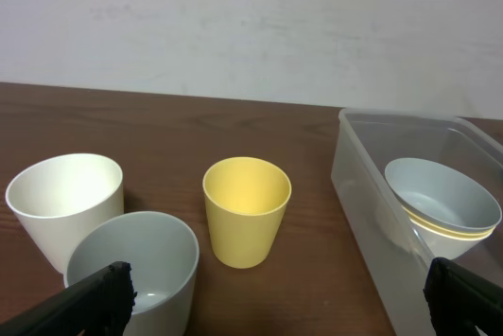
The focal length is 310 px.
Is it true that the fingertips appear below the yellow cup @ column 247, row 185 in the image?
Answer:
Yes.
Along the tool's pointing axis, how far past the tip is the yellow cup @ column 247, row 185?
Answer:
Around 192mm forward.
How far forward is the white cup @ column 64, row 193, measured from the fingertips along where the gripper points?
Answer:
About 157mm along the axis.
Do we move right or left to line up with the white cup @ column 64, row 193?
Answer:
Confirmed: left.
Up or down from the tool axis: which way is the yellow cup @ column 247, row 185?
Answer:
Move the gripper down.
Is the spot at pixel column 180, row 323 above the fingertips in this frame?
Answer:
No.
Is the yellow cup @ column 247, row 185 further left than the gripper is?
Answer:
Yes.
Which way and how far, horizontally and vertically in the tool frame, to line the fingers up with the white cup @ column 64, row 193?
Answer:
Shift 182mm left and 65mm down.
